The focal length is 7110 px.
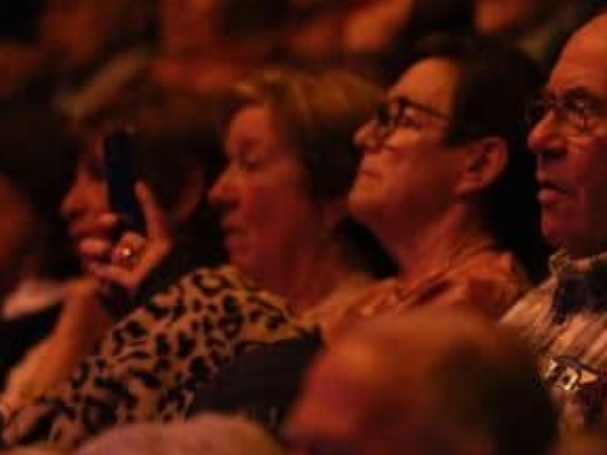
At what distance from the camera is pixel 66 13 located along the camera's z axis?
55.4ft

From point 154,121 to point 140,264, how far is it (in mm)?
1219

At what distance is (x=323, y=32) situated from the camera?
15.9m

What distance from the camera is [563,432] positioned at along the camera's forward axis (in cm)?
932

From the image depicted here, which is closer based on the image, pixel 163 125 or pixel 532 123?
pixel 532 123

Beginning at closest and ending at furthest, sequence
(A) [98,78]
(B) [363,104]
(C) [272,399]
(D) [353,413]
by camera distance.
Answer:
1. (D) [353,413]
2. (C) [272,399]
3. (B) [363,104]
4. (A) [98,78]

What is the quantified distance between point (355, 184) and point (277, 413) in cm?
208

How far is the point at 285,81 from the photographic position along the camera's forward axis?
477 inches

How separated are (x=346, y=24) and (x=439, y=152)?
4503 millimetres

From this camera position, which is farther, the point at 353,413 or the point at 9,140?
the point at 9,140

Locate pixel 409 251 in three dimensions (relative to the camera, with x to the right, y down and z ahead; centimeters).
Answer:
(17, 4, 1127)

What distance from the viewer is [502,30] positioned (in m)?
14.1

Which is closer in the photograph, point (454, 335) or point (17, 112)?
point (454, 335)

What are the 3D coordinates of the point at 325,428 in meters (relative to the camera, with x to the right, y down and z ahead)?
(0.02, 0.22, 7.72)

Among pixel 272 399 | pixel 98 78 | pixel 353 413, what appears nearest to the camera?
pixel 353 413

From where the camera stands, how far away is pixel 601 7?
12317 mm

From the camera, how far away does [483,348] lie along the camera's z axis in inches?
306

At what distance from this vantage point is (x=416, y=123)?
1118 centimetres

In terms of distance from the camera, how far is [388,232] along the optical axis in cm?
1126

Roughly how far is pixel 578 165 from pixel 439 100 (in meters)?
1.02

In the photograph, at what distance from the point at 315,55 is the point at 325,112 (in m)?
3.59

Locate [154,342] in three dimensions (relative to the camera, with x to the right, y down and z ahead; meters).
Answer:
(-0.22, 0.17, 10.64)

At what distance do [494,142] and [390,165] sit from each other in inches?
6.5
